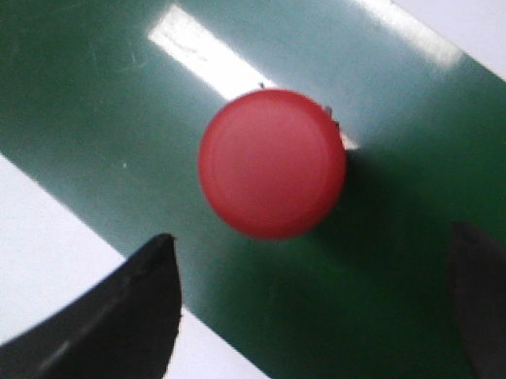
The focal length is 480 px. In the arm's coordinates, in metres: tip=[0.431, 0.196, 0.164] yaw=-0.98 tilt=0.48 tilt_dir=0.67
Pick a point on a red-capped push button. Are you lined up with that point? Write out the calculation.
Red-capped push button: pixel (270, 153)
Where the gripper would land: (326, 237)
Gap right in the image ≈ -0.011 m
Gap up in the image ≈ 0.027 m
Image right, in the arm's axes = (cos(yaw), sin(yaw)) = (cos(-0.98), sin(-0.98)) = (0.557, -0.830)
Image up, in the arm's axes = (-sin(yaw), cos(yaw)) = (0.830, 0.557)
Move = gap right × image right + gap up × image up = -0.011 × (0.557, -0.830) + 0.027 × (0.830, 0.557) = (0.016, 0.024) m
New position = tip + move = (0.431, 0.196) + (0.016, 0.024) = (0.447, 0.220) m
Distance to move = √(0.016² + 0.024²) = 0.029 m
Lined up (within 0.02 m)? 0.029 ≥ 0.02, so no
